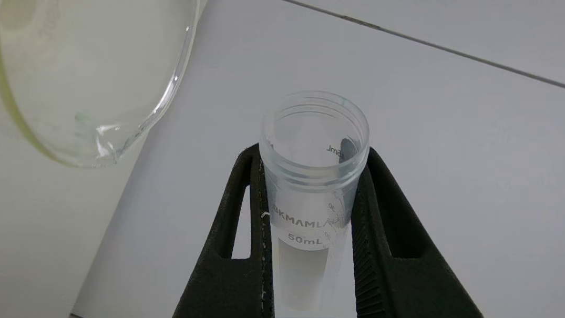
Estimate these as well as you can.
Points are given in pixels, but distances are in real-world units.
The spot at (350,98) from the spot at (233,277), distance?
~30.7 centimeters
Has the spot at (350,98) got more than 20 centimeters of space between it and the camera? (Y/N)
Y
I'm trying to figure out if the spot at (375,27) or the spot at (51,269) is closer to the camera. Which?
the spot at (51,269)
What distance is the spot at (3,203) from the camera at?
~19.8 centimeters
